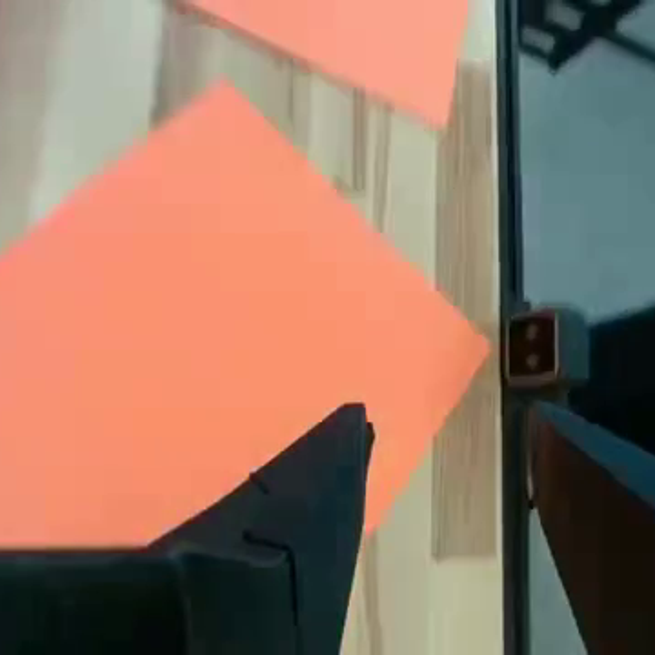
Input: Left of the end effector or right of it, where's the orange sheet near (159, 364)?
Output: Left.
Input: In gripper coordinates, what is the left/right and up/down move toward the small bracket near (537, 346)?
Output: Right 7.4 centimeters, then down 7.7 centimeters.
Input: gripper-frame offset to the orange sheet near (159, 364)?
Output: Left 13.3 centimeters, then down 6.2 centimeters, then forward 17.8 centimeters.
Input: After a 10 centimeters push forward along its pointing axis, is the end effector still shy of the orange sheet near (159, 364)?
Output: Yes.
